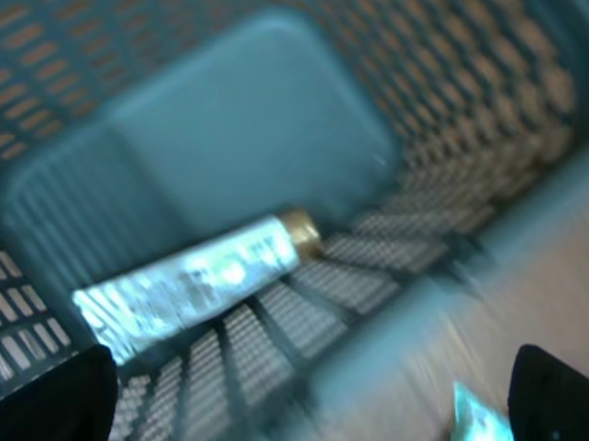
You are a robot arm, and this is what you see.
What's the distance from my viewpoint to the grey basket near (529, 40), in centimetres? 27.3 cm.
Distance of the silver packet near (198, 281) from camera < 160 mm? No.
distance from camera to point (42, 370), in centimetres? 34.3 cm.
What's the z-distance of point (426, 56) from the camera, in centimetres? 36.0 cm.
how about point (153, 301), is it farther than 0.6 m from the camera No.
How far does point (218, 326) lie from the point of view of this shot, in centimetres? 41.6 cm.
